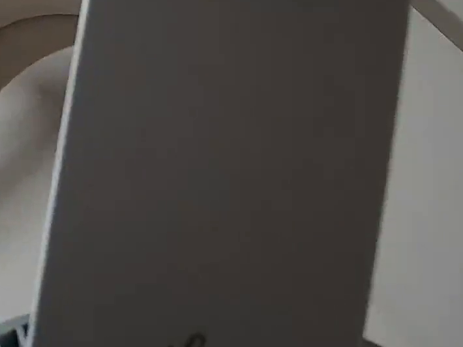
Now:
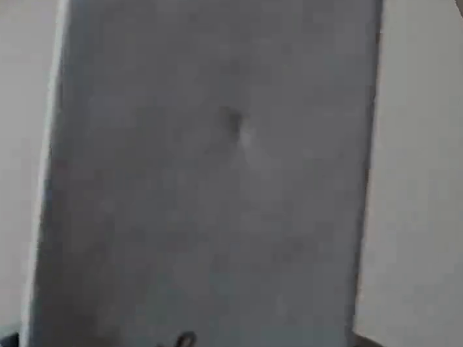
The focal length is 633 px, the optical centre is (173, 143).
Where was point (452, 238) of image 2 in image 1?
out of view
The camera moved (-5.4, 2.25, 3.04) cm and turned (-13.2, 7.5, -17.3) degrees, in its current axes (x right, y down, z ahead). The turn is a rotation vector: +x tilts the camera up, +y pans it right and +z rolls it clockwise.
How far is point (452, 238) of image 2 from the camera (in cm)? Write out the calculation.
Match in image 1: out of view, so can't triangulate
Depth by eye ~ 132.6 cm
